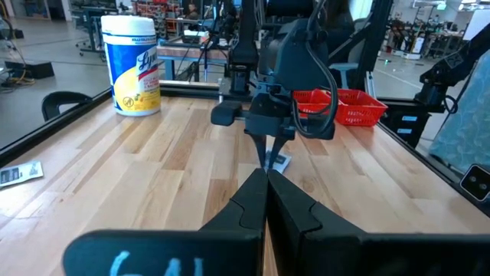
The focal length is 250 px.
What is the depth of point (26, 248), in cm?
26.1
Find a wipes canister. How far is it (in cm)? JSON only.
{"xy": [128, 31], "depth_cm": 50.1}
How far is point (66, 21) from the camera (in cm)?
521.5
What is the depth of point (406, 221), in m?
0.331
